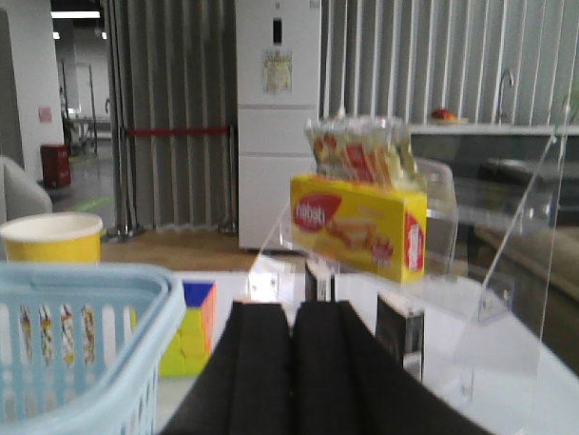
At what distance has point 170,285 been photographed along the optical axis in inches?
15.31

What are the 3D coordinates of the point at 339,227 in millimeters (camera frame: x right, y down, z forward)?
(60, 11, 558)

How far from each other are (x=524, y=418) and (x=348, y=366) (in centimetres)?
52.7

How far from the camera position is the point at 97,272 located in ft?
1.364

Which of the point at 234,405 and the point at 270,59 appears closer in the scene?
the point at 234,405

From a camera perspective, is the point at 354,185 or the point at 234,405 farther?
the point at 354,185

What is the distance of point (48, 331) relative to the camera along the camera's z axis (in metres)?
0.422

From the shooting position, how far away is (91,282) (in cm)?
41.6

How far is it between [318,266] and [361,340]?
1.467 ft

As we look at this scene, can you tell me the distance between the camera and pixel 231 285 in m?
0.860

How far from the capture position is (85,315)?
16.51 inches

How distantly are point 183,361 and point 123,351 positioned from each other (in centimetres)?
31.7

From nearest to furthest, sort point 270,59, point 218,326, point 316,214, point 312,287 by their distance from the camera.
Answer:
point 312,287, point 316,214, point 218,326, point 270,59

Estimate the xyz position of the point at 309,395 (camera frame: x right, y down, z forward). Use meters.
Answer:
(0.003, 0.031, 0.082)

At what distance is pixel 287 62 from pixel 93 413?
3.238 meters

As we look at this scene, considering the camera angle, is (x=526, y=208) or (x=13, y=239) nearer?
(x=526, y=208)

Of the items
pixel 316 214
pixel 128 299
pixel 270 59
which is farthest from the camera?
pixel 270 59

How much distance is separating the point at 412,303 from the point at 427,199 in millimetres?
125

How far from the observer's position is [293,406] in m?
0.081

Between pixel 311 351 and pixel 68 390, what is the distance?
41.3 centimetres

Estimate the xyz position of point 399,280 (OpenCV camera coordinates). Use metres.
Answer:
(0.117, 0.066, 0.501)

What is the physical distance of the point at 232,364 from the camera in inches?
3.48

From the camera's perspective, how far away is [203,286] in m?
0.636
